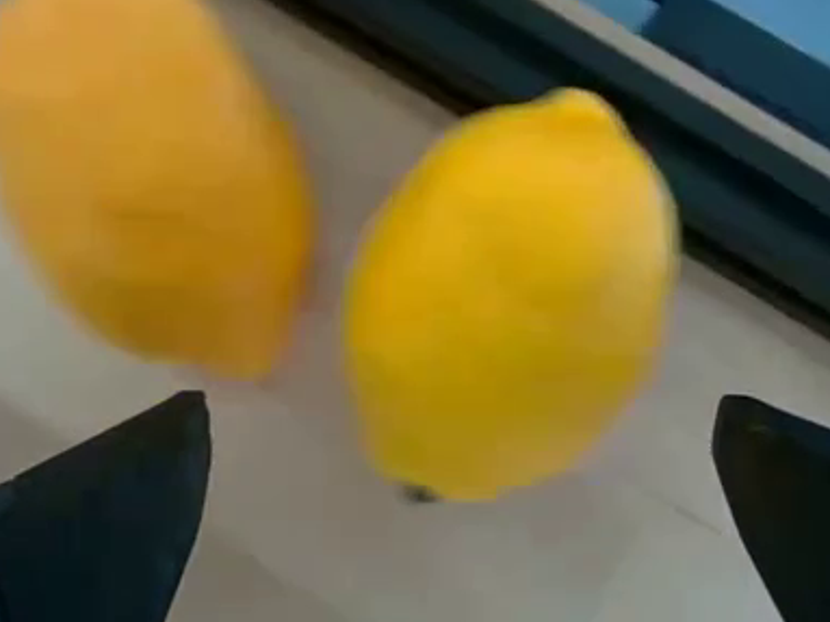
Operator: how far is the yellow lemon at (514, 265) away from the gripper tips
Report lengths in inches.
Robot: 1.1 inches
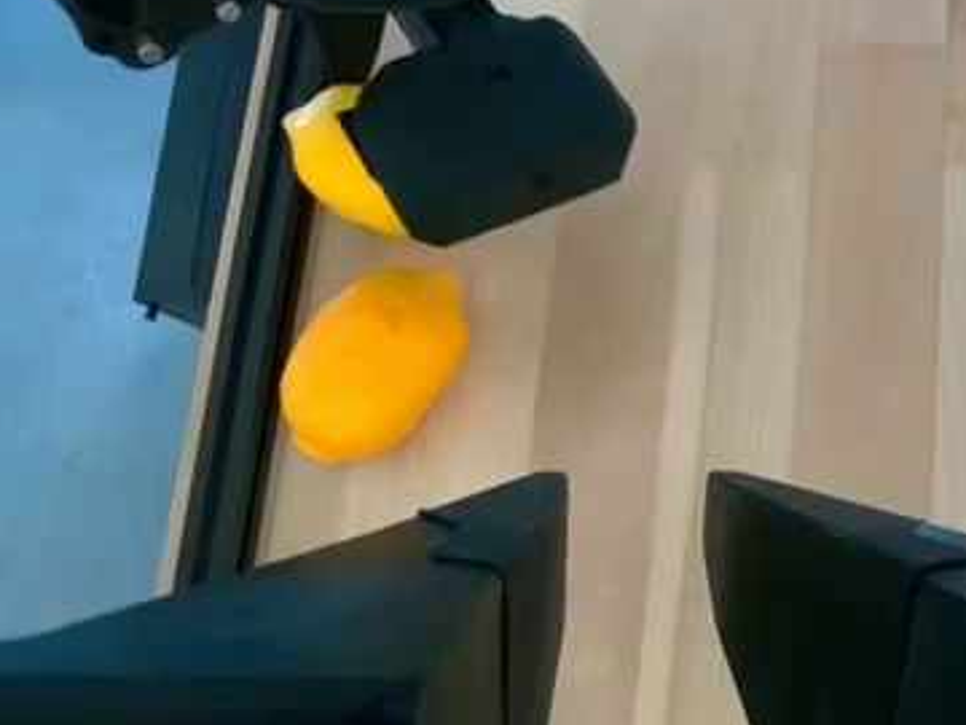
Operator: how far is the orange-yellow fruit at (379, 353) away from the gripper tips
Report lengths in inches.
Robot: 7.8 inches
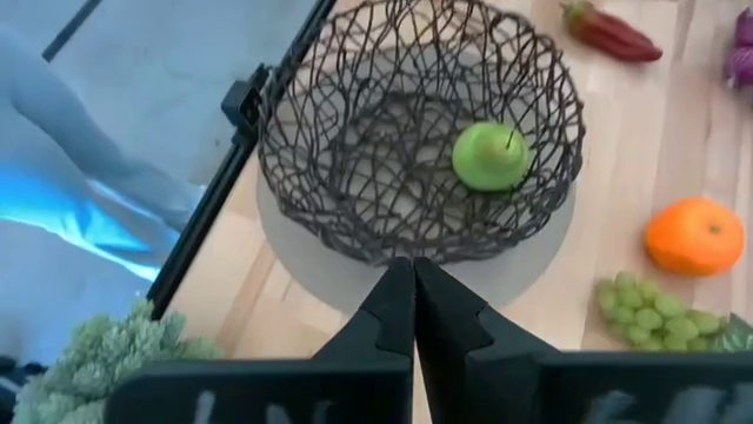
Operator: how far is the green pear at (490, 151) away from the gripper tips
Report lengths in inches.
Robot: 11.6 inches
